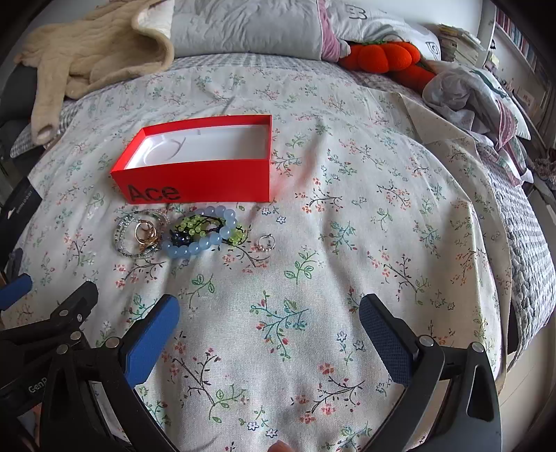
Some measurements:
> Tell me if the point at column 236, row 364 is farther away than the point at column 141, row 248.
A) Yes
B) No
B
> The point at column 141, row 248 to the point at column 166, row 352, how far?
A) 11.3 centimeters
B) 3.9 centimeters
C) 6.6 centimeters
A
> Measure the straight-line distance from the point at column 427, row 319 to the point at column 394, row 331.
A) 10.3 centimeters
B) 14.8 centimeters
B
